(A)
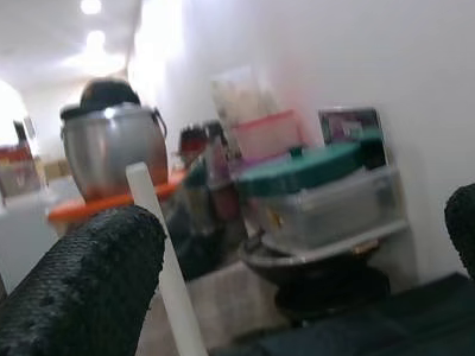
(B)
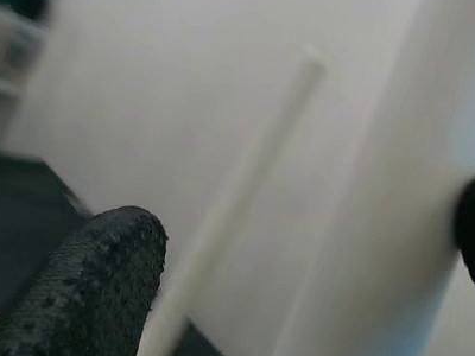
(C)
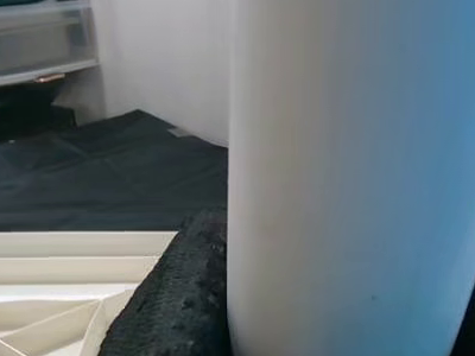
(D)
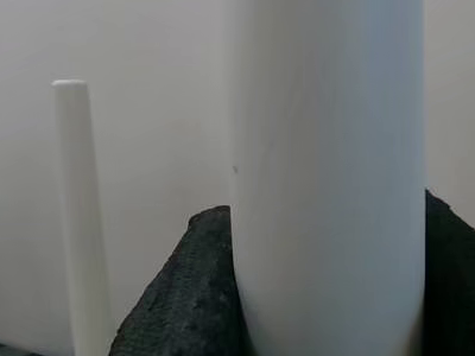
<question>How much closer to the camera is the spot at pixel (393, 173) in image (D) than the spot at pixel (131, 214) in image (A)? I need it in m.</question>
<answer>0.033</answer>
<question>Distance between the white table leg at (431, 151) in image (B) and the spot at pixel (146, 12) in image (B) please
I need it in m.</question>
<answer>0.775</answer>
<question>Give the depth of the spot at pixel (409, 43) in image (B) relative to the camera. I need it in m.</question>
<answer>0.098</answer>
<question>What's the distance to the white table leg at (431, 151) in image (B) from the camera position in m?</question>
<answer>0.089</answer>
